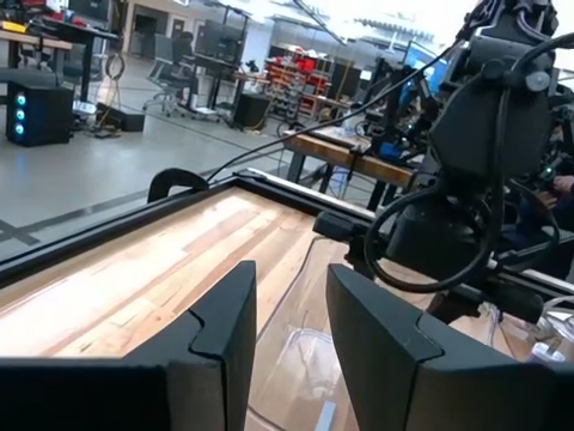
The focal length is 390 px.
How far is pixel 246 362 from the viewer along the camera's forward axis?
85 millimetres

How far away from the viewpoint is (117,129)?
4.436 metres

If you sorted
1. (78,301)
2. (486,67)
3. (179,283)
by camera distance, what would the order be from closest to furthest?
(486,67)
(78,301)
(179,283)

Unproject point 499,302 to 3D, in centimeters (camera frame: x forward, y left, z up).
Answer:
(29.9, -15.7, -6.5)

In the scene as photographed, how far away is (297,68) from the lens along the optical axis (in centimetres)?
459.7

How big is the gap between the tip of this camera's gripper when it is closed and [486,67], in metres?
0.210

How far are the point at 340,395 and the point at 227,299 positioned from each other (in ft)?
0.986

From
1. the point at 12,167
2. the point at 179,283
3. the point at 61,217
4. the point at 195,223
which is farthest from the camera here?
the point at 12,167

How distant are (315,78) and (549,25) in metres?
4.402

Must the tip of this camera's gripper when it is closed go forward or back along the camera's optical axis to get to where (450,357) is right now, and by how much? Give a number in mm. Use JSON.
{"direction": "back", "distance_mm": 50}

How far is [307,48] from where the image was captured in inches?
181.51

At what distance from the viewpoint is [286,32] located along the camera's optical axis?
4605 millimetres

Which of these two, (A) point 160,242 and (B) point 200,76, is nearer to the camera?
(A) point 160,242

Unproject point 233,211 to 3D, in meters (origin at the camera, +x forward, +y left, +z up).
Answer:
(0.684, 0.096, 0.007)

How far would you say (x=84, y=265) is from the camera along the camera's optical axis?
0.400 metres

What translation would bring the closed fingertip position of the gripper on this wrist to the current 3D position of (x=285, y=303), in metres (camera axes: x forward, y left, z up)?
(0.338, 0.005, -0.081)

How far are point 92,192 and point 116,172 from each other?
540 millimetres

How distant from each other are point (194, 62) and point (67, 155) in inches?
82.16

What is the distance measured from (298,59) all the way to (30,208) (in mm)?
3368

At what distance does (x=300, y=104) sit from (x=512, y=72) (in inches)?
180.15

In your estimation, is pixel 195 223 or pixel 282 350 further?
pixel 195 223

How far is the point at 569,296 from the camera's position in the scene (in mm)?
768

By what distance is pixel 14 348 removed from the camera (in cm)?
27.7

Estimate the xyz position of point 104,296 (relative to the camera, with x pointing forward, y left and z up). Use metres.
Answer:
(0.364, 0.178, -0.079)

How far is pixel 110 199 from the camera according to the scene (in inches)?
109.51

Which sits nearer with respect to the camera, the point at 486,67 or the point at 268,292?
the point at 486,67

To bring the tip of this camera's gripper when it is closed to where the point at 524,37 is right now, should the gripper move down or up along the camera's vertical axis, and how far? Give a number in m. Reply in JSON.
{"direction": "up", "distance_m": 0.165}
